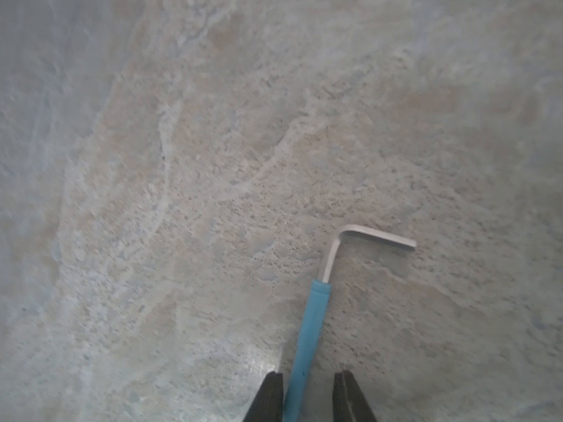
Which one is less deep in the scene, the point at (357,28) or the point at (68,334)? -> The point at (357,28)
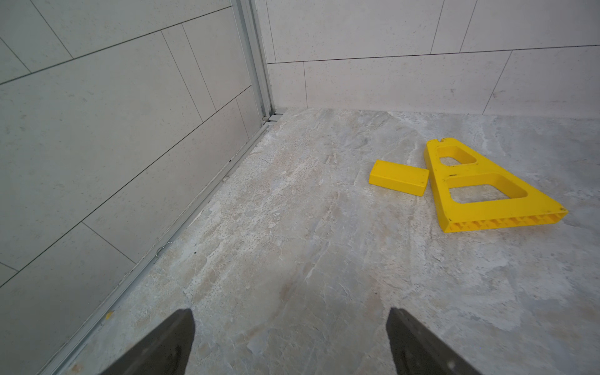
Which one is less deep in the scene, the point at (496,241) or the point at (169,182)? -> The point at (496,241)
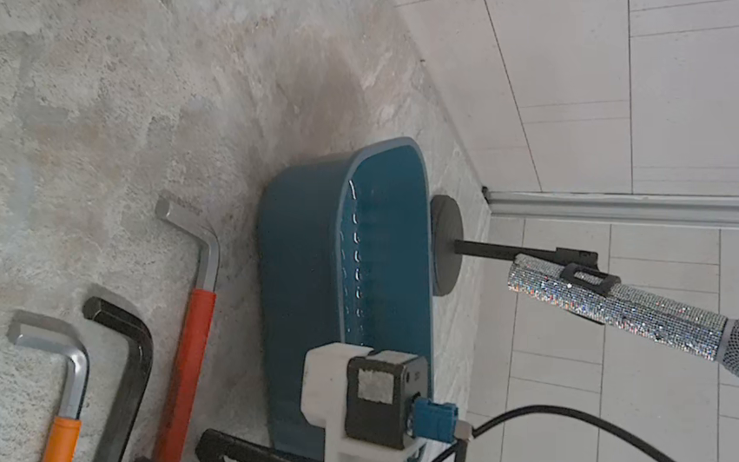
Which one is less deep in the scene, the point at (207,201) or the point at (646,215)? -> The point at (207,201)
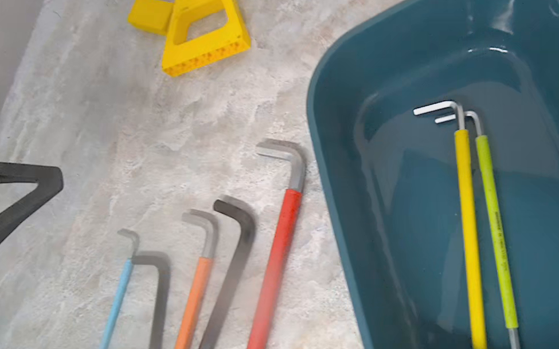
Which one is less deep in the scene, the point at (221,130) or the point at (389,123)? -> The point at (389,123)
